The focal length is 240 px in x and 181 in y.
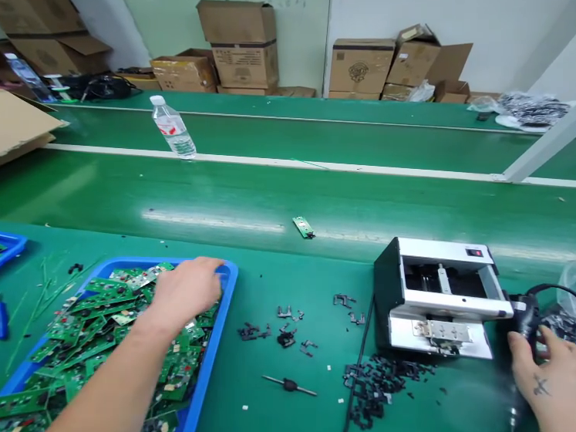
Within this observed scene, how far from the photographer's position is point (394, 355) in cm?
35.9

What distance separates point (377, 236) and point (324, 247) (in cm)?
13.2

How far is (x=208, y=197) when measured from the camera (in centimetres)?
67.5

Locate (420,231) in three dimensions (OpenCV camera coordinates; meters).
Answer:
(0.314, 0.051, 0.558)

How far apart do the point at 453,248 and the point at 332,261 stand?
222 mm

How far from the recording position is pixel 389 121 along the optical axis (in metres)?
1.141

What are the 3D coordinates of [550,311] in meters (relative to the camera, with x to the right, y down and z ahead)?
(0.450, 0.217, 0.386)

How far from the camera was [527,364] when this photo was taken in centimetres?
28.7

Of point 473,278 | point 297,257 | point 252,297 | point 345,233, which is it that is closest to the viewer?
point 473,278

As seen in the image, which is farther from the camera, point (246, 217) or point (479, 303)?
point (246, 217)

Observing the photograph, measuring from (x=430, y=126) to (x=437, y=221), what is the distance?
2.608ft

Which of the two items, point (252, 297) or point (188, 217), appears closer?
point (252, 297)

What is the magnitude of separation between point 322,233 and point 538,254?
0.479m

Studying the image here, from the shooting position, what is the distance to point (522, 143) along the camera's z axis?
1.073m

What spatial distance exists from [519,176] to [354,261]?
63.6 centimetres

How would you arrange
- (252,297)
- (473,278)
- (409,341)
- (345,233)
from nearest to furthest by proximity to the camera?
(409,341)
(473,278)
(252,297)
(345,233)

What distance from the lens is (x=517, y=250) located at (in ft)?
1.693

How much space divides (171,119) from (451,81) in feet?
9.422

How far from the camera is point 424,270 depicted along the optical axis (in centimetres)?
37.0

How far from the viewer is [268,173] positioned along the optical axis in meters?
0.752

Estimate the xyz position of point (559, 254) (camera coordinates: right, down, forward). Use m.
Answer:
(0.599, 0.115, 0.501)

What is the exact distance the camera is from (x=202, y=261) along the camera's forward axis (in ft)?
1.259

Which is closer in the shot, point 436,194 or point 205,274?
point 205,274
